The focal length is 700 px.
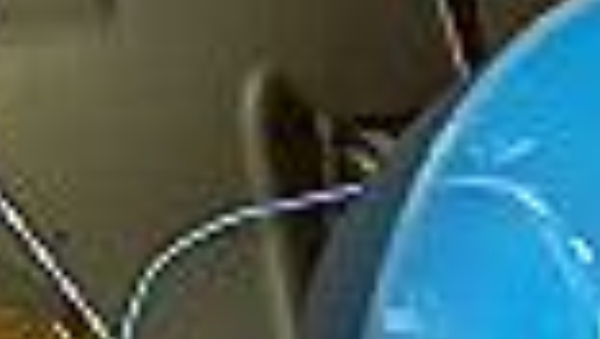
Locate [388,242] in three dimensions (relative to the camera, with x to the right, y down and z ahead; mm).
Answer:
(15, 12, 128)

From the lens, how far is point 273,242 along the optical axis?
0.480 metres

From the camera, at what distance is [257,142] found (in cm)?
48.8

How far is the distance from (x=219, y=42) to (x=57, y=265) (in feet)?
0.620

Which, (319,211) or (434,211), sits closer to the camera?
(434,211)

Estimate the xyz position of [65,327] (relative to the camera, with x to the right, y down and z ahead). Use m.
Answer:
(-0.151, 0.102, 0.442)

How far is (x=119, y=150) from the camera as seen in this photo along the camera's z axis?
0.447 m

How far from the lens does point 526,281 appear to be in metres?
0.193

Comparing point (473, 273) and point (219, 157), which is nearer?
point (473, 273)

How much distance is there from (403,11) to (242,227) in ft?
0.866

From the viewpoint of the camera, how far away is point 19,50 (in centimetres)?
42.6

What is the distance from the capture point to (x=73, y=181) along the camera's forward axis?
0.432 metres

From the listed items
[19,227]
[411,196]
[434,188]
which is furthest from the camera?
[19,227]

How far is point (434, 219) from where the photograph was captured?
0.581ft

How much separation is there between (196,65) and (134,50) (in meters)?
0.045

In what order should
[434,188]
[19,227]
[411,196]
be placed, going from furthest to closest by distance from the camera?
[19,227] > [434,188] > [411,196]

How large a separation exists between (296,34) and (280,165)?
131 millimetres

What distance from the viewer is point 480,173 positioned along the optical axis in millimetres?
182

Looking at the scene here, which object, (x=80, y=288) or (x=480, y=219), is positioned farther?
(x=80, y=288)

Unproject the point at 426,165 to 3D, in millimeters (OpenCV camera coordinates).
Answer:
(22, -1, 129)

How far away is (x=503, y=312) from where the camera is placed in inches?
7.47

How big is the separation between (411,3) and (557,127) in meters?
0.473

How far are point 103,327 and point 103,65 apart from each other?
0.169 meters
